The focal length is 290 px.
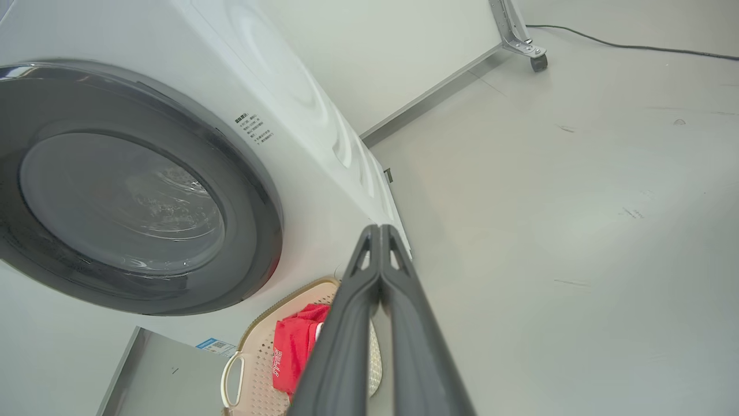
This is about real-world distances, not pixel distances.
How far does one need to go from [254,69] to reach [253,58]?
3.3cm

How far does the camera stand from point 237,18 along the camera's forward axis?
1.537 ft

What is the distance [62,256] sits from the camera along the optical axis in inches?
17.94

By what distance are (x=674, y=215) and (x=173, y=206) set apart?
2.694ft

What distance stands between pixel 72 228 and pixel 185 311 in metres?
0.237

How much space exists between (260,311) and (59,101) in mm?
499

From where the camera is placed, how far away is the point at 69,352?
949mm

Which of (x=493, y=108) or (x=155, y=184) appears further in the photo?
(x=493, y=108)

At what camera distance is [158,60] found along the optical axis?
1.080 ft

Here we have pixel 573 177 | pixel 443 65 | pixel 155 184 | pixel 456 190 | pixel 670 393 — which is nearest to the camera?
pixel 670 393

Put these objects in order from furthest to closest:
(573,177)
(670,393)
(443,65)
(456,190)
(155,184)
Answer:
(443,65), (456,190), (573,177), (155,184), (670,393)

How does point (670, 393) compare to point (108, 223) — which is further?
point (108, 223)

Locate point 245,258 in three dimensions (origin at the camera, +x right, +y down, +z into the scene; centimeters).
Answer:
(-21.7, 5.0, 49.7)

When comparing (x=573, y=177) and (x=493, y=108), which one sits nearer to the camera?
(x=573, y=177)

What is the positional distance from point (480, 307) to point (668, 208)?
34.2 cm

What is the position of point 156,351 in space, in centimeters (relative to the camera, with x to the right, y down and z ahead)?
(-89.5, 51.3, 116.2)

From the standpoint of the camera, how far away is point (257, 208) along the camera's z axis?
432 mm

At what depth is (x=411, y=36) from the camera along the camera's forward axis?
88.4 cm

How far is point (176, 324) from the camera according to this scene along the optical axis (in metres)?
0.655

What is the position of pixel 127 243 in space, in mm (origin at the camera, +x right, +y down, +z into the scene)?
(-445, 24, 510)

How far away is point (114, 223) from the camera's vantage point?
1.590 ft

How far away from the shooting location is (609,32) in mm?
748

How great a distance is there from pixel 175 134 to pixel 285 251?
0.270m
